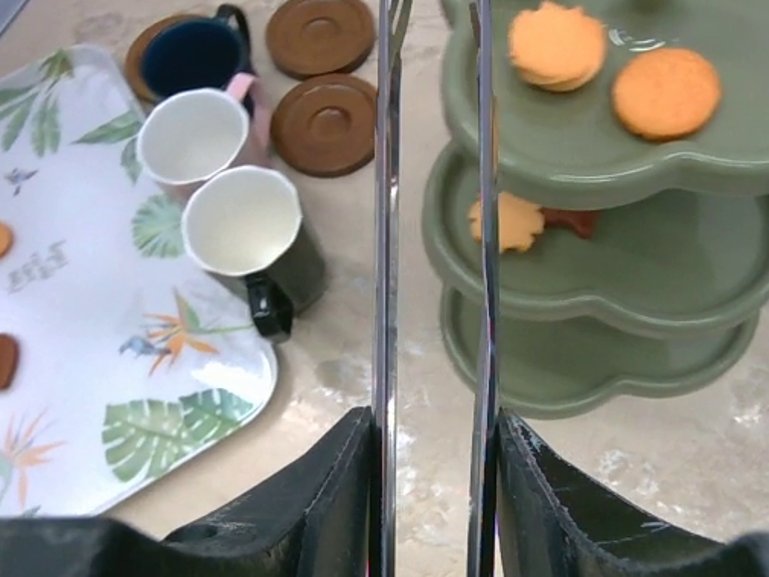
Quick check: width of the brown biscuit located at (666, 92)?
~4 centimetres
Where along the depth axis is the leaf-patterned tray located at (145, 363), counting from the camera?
~49 centimetres
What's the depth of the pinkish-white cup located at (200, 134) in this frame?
~46 centimetres
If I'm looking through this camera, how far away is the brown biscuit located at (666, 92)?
~24 centimetres
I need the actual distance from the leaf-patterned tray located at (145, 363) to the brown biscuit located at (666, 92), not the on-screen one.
~43 centimetres
